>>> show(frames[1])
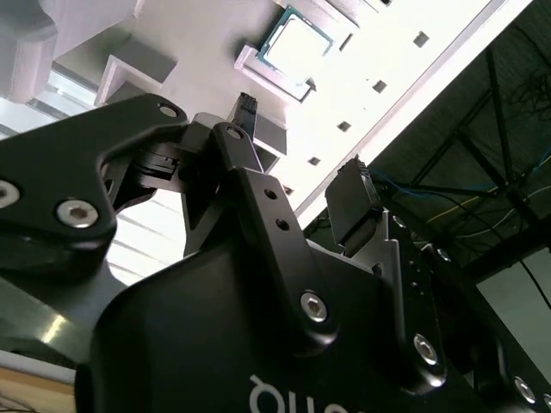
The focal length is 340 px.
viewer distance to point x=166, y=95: 10.0 inches
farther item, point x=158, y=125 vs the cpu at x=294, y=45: the cpu at x=294, y=45
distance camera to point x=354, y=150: 11.5 inches
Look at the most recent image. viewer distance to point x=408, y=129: 46.3 inches
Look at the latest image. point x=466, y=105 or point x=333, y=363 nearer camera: point x=333, y=363
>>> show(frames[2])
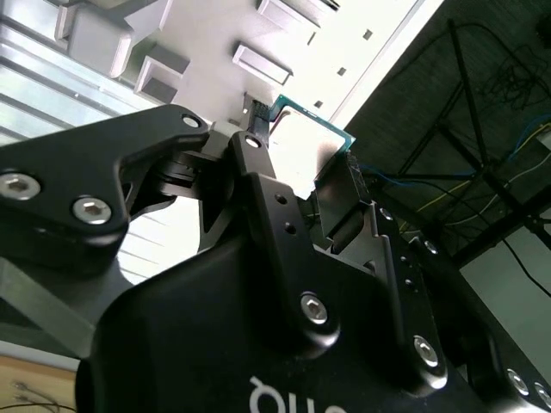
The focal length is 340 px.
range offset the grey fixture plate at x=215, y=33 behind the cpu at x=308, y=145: 6.3 inches
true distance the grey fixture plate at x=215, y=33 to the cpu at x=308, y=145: 8.6 inches
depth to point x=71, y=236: 2.4 inches
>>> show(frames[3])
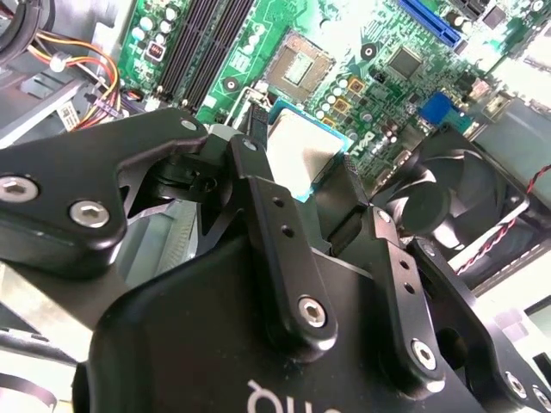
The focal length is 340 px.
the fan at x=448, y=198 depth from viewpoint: 8.0 inches
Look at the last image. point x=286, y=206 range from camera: 3.6 inches
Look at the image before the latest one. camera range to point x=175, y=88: 13.4 inches
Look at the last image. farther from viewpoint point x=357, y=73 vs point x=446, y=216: point x=357, y=73
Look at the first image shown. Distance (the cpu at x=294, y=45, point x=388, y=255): 6.5 inches
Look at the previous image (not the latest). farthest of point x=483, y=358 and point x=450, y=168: point x=450, y=168
